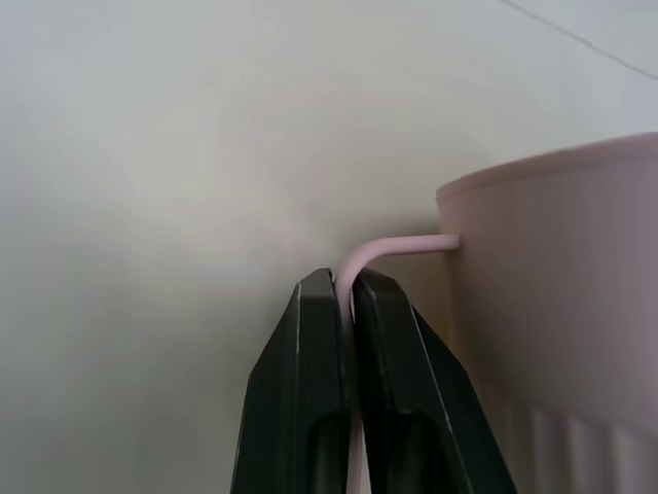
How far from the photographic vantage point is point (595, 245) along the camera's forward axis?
6.7 centimetres

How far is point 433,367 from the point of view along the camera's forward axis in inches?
2.48

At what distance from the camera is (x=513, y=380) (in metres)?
0.076

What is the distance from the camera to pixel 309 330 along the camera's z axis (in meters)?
0.065

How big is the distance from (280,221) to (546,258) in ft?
0.231

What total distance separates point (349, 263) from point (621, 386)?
50mm

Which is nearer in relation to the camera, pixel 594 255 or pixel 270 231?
pixel 594 255

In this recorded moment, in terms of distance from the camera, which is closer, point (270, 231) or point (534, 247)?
point (534, 247)

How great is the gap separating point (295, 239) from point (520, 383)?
67mm

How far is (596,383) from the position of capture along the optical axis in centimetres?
6.7

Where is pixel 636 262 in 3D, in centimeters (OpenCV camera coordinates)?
(5.0, 0.3, 6.4)

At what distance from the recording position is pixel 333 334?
6.5 centimetres

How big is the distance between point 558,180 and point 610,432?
0.141 feet

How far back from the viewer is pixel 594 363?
0.221 ft

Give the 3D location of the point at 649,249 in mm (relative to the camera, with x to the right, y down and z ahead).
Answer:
(52, 0, 63)

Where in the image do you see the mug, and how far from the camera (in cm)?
[560, 300], 6.9 cm

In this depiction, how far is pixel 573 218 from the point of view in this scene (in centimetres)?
6.8
